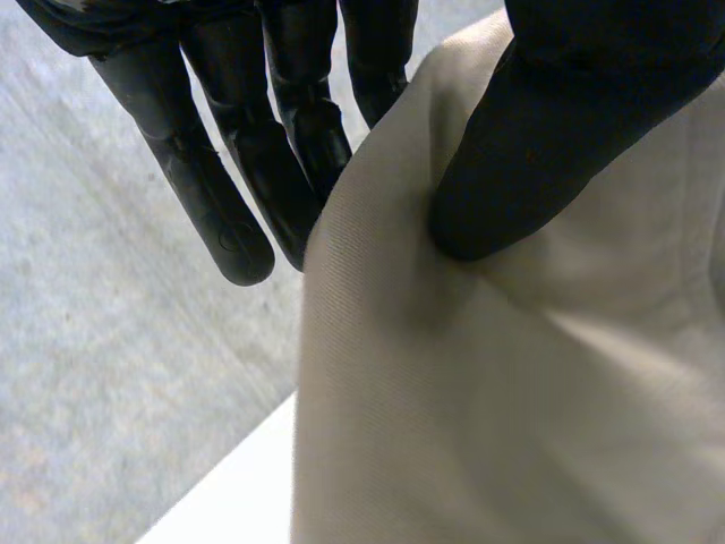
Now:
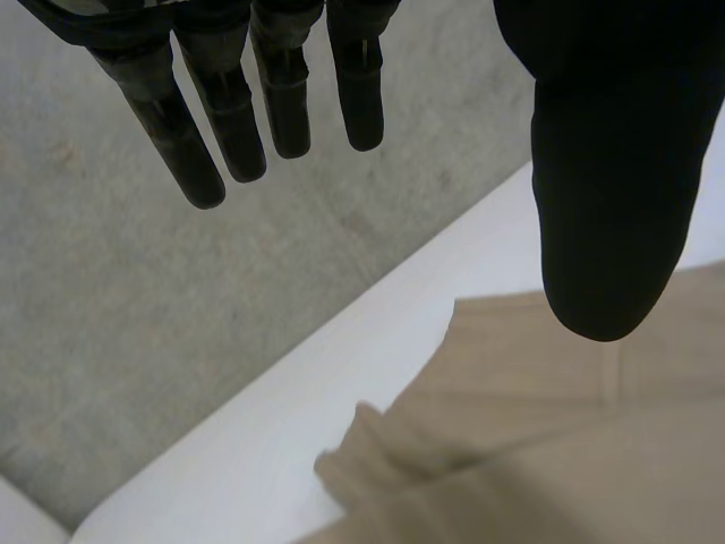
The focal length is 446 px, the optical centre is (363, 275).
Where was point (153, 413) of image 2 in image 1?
out of view
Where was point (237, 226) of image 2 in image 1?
[128, 371]
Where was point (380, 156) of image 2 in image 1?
[273, 288]
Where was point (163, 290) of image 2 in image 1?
[43, 449]
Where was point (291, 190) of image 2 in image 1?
[185, 330]
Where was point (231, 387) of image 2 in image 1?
out of view
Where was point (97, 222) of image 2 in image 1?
out of view
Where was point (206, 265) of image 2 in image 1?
[94, 415]
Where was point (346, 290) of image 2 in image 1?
[245, 421]
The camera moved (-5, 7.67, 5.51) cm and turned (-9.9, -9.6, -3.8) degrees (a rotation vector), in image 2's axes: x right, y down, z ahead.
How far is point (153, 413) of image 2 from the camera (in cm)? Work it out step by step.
Same point in image 1: out of view, so can't triangulate
Depth by eye ≈ 64.7 cm
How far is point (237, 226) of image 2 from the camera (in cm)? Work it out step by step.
Same point in image 1: (128, 371)
Lens distortion: small
Without the rotation = (128, 371) rotated by (9.9, 9.6, 3.8) degrees = (217, 277)
Disparity in y = 277 − 226 = 51 px
Pixels from centre = 277 − 275 = 2 px
Depth = (focal length × move down − pixels from centre × move ahead) / disparity = (446 × 7.67 − 2 × 5.51) / 51 = (3420.82 − 11.02) / 51 = 3409.8 / 51 = 66.9 cm
